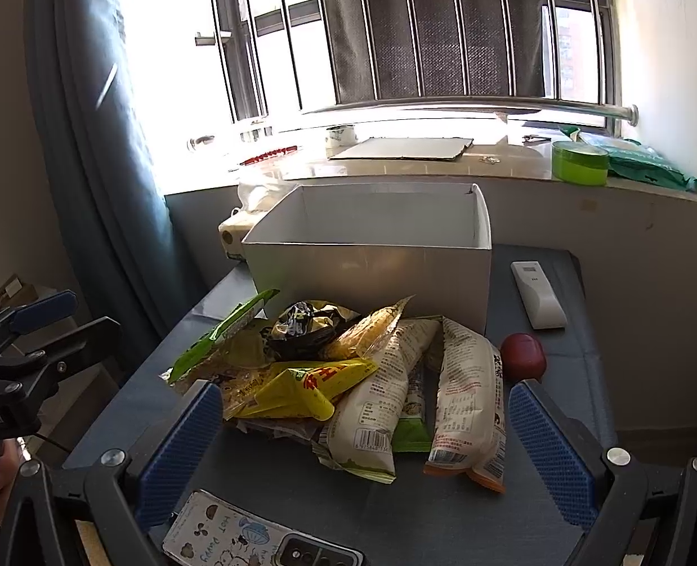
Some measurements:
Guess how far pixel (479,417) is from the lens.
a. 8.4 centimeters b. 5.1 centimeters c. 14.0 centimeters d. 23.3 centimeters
d
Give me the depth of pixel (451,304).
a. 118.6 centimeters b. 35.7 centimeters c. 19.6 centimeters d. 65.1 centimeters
b
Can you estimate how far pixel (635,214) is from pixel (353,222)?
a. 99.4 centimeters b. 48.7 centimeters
b
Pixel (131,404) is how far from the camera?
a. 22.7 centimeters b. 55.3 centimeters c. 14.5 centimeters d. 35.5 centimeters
d
